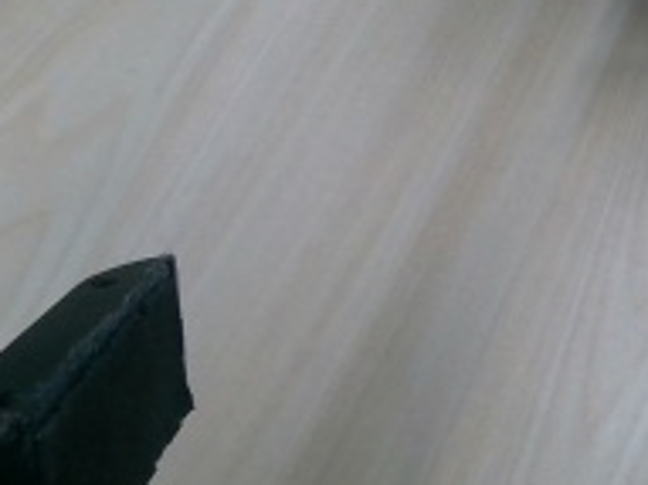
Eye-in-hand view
1. How much deeper does the point at (337, 469) sit in the image than the point at (45, 476)?
(A) 0.091 metres
(B) 0.129 metres
(C) 0.184 metres
(D) 0.260 metres
(B) 0.129 metres
2. How much deeper does the point at (35, 86) sit in the image than the point at (575, 361)?
0.031 metres.
3. Are the camera and the point at (167, 140) separated by more than 0.3 metres?
(A) No
(B) Yes
(A) No
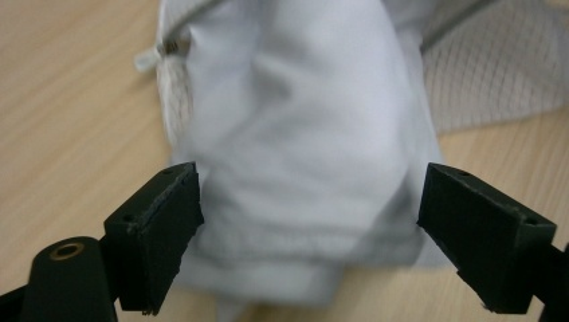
4. How much deeper does the point at (333, 20) sit in the image than the point at (491, 201)?
(A) 0.049 metres
(B) 0.026 metres
(B) 0.026 metres
5. Are the camera and the point at (477, 270) separated by more than 0.03 metres?
(A) Yes
(B) No
(A) Yes
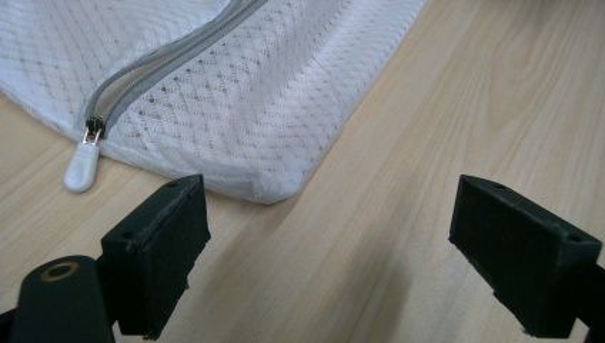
6. Are the camera and the point at (511, 170) separated by more than 0.097 metres?
(A) Yes
(B) No
(A) Yes
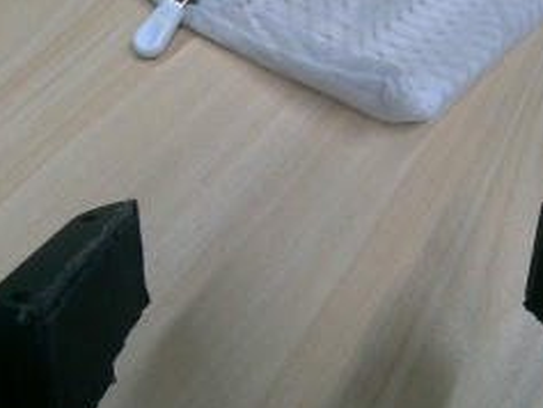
7. Are the camera and the point at (191, 182) separated by more than 0.3 metres?
(A) Yes
(B) No
(B) No
